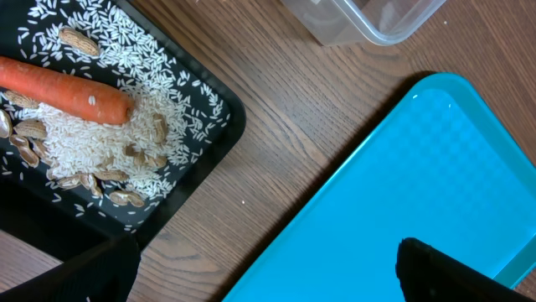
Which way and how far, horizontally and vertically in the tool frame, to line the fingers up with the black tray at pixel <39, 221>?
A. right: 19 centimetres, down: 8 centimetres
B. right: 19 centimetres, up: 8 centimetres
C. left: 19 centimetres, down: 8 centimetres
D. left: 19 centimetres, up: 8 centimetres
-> C. left: 19 centimetres, down: 8 centimetres
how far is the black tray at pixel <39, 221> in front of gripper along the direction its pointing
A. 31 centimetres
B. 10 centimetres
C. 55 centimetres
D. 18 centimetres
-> B. 10 centimetres
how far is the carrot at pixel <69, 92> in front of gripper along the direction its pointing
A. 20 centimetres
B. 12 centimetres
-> B. 12 centimetres
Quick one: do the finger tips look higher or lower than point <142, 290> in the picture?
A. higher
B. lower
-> A. higher
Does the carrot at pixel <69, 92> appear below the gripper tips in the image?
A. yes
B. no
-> B. no
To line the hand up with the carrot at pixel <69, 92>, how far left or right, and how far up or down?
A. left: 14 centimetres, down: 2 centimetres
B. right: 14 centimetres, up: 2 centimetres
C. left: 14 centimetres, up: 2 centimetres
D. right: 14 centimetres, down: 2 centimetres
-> C. left: 14 centimetres, up: 2 centimetres
